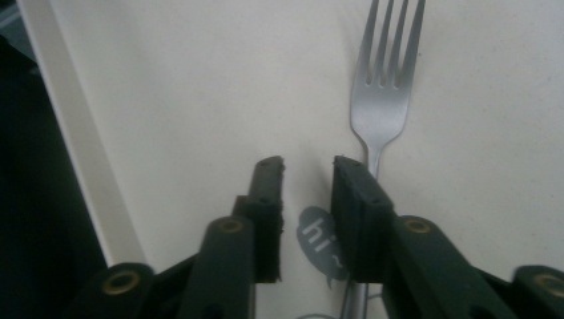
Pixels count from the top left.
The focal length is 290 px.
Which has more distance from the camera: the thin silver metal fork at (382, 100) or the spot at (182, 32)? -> The spot at (182, 32)
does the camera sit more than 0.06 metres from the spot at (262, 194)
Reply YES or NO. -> YES
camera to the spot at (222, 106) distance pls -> 0.138 metres
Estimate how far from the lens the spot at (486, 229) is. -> 0.113 metres
